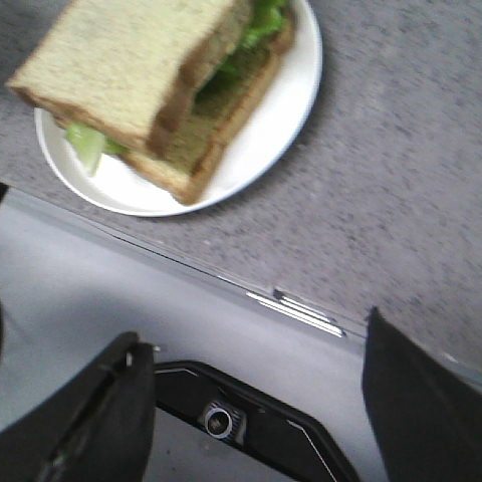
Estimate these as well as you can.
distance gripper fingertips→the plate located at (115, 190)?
220 mm
